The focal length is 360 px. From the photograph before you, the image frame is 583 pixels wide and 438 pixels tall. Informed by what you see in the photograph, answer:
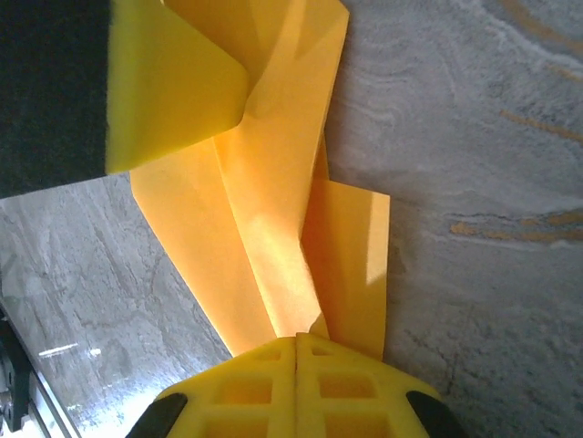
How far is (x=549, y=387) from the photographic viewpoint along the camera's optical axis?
0.202 feet

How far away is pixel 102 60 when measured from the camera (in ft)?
0.21

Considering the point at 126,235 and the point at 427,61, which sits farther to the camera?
the point at 126,235

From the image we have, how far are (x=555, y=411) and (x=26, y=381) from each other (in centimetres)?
35.3

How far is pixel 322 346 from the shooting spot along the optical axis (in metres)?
0.08

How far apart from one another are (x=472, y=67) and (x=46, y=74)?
3.01 inches

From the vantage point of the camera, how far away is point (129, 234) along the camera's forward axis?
15.5 centimetres

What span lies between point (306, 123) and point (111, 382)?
17.0 centimetres

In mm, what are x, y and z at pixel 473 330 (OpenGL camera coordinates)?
(35, -22, -69)

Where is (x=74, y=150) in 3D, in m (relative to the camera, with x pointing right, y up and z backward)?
(-0.042, 0.013, -0.068)

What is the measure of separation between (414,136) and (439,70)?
0.043ft

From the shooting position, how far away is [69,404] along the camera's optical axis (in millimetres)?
222

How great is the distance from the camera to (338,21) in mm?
80

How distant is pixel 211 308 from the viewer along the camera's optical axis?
0.12m

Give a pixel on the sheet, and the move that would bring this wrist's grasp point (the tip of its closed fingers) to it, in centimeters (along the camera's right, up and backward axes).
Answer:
(274, 209), offset (-0.6, 3.8, 0.1)

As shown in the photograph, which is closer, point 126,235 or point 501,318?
point 501,318

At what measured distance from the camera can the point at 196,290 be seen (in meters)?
0.12

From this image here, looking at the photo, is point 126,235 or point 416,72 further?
point 126,235
